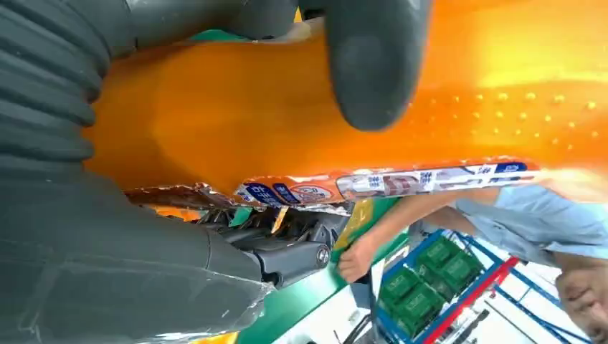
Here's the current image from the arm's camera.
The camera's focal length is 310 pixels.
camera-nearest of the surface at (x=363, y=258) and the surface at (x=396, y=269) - The surface at (x=363, y=258).
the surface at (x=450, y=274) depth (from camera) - 270.3 cm.
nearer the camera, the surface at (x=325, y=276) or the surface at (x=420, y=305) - The surface at (x=325, y=276).
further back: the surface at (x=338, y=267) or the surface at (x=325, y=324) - The surface at (x=325, y=324).
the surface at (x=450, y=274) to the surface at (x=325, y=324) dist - 217.0 cm.
